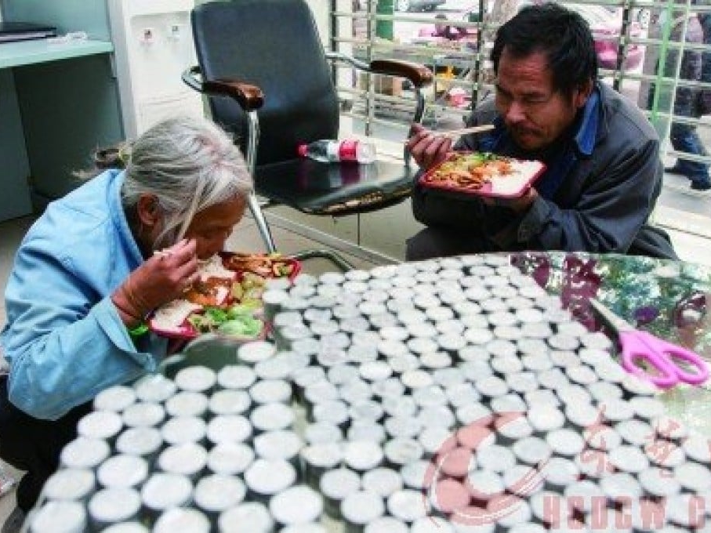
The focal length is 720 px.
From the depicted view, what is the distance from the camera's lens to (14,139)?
3.10m

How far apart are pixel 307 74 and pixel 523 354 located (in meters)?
1.57

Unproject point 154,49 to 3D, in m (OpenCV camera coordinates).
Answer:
(-0.74, -0.79, 2.61)

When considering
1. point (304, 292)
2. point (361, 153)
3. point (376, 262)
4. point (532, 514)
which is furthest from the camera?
point (376, 262)

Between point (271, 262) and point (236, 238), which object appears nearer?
point (271, 262)

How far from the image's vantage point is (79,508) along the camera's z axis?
0.68 meters

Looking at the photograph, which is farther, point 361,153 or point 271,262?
point 361,153

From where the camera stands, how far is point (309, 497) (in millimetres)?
703

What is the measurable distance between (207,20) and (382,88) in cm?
134

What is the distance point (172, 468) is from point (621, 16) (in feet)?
6.76

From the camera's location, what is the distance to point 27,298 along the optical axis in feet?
3.37

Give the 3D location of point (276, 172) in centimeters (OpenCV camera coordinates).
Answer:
(-24, -29, 218)

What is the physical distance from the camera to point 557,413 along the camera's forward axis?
33.5 inches

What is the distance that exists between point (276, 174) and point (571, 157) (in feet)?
3.01

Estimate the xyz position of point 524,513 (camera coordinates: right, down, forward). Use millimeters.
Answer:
(167, 245, 710)

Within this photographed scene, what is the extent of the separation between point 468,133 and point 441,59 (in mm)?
1249

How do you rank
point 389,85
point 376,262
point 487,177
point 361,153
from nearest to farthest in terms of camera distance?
1. point 487,177
2. point 361,153
3. point 376,262
4. point 389,85

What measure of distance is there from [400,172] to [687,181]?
6.39 ft

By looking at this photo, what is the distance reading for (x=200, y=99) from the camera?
283 centimetres

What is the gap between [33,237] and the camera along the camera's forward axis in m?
1.10

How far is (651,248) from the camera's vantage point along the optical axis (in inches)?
65.4

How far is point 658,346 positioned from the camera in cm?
104

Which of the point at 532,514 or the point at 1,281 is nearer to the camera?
the point at 532,514
